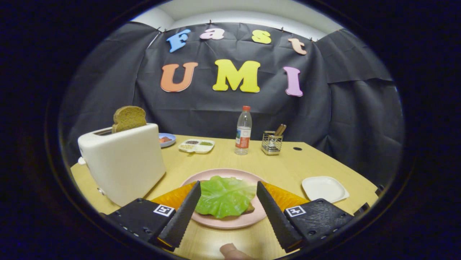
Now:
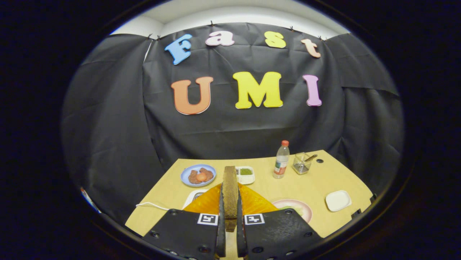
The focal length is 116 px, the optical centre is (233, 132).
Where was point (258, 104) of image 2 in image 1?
[234, 88]
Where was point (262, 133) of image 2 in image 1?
[235, 115]
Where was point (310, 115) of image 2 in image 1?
[290, 105]
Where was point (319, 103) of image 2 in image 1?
[299, 94]
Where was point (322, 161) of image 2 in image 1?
[301, 149]
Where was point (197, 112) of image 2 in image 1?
[177, 90]
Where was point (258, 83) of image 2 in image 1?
[237, 69]
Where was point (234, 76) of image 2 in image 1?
[216, 62]
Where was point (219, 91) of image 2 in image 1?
[201, 74]
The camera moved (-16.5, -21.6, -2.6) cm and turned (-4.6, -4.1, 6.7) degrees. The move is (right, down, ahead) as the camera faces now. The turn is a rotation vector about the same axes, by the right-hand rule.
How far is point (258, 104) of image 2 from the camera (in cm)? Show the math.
In image 1: (234, 88)
Lens distortion: too large to triangulate
Estimated depth ≈ 80.4 cm
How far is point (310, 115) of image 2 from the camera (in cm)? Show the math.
In image 1: (290, 105)
Lens distortion: too large to triangulate
Estimated depth ≈ 81.4 cm
